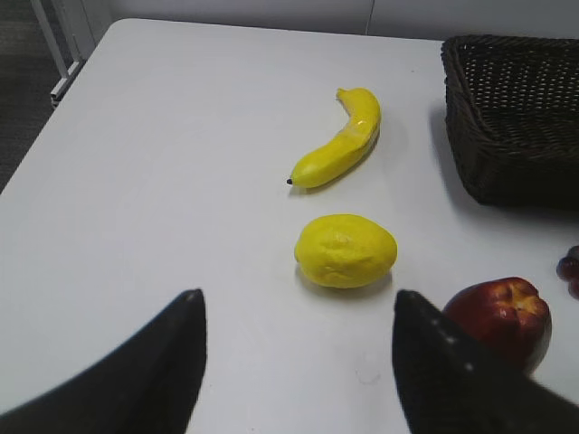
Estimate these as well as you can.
Q1. Forward gap along the approach axis between gripper tips and the banana? [metres] Just the number.
A1. 0.34

Q2. How big is the sideways gap from the hand to the banana, and which way? [metres]
A2. right by 0.03

